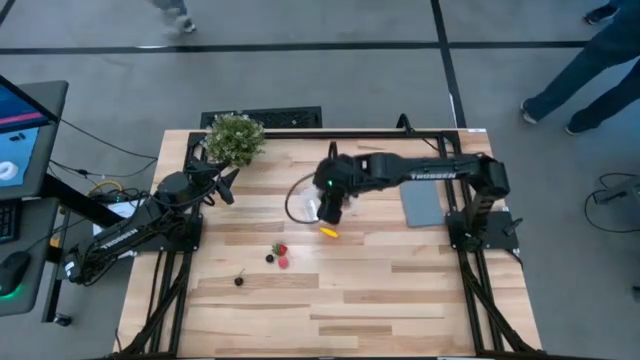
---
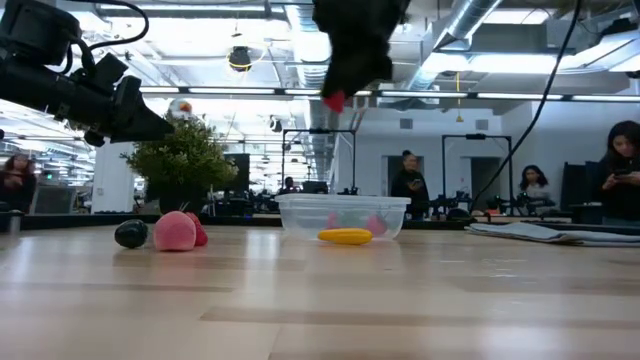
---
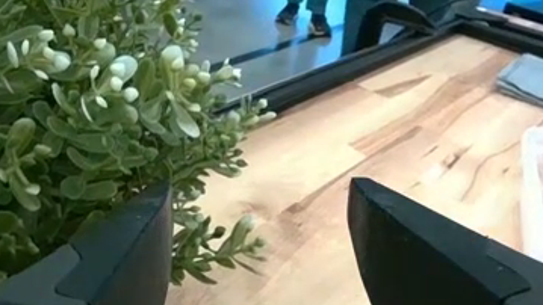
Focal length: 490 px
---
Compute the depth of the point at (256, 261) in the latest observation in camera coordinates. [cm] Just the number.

31.4

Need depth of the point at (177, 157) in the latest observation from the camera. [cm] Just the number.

16.4

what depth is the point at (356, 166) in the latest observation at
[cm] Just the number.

42.1

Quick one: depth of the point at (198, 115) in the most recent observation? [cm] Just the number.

11.6

